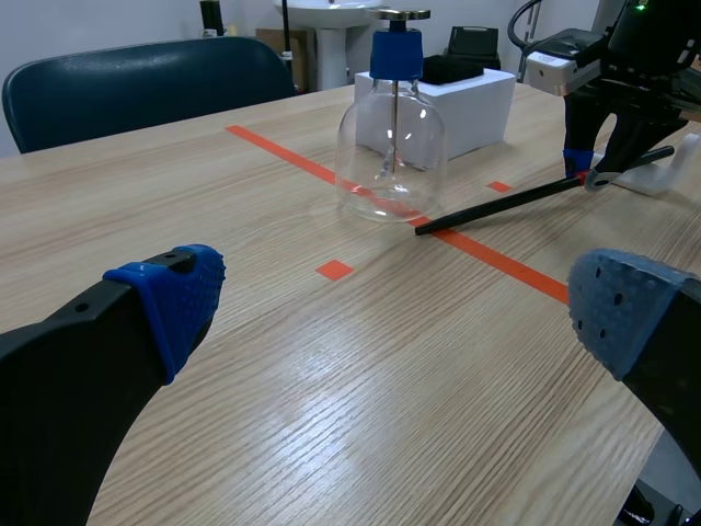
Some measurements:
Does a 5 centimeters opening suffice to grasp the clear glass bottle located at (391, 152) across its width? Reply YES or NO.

NO

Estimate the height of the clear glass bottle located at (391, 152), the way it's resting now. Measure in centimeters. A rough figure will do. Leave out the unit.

13

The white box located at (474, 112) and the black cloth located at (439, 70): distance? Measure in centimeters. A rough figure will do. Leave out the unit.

6

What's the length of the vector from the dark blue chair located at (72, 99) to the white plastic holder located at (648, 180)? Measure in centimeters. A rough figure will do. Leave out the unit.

64

